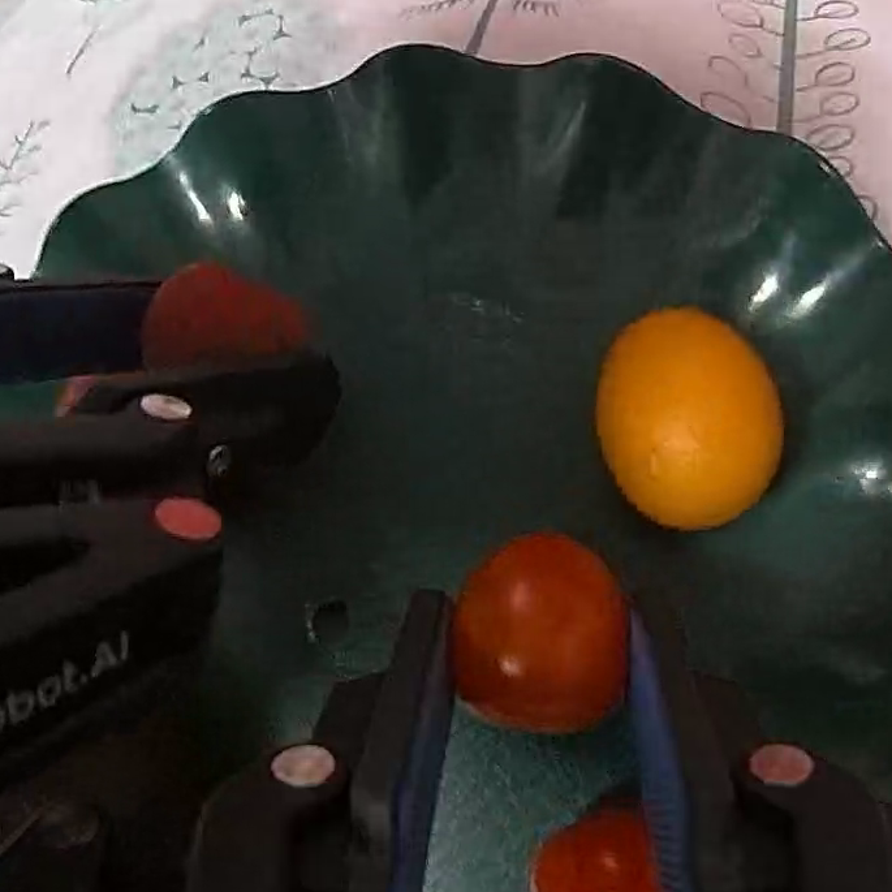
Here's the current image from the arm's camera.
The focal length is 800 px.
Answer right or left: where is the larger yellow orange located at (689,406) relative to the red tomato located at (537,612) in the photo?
right

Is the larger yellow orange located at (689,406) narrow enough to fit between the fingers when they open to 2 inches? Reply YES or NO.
YES

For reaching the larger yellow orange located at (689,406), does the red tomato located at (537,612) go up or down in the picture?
up

